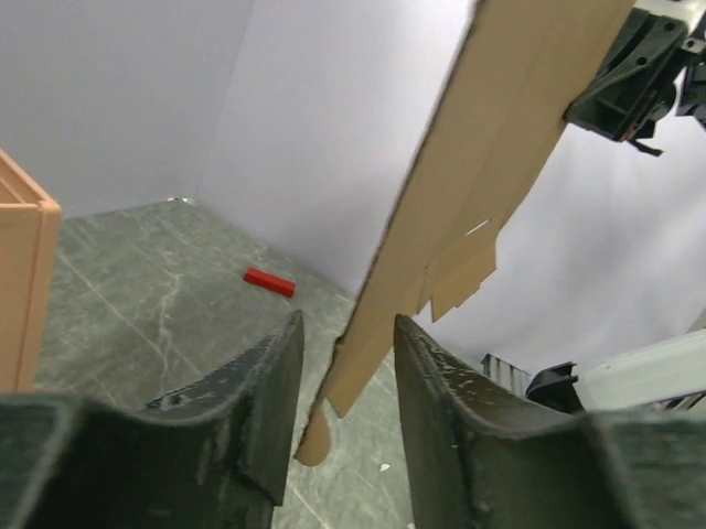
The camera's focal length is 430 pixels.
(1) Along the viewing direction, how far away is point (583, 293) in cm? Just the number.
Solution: 78
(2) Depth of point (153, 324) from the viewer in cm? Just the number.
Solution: 54
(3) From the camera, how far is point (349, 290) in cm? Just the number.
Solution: 88
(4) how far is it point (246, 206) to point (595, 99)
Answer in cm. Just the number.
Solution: 72
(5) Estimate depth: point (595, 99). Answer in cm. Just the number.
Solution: 36
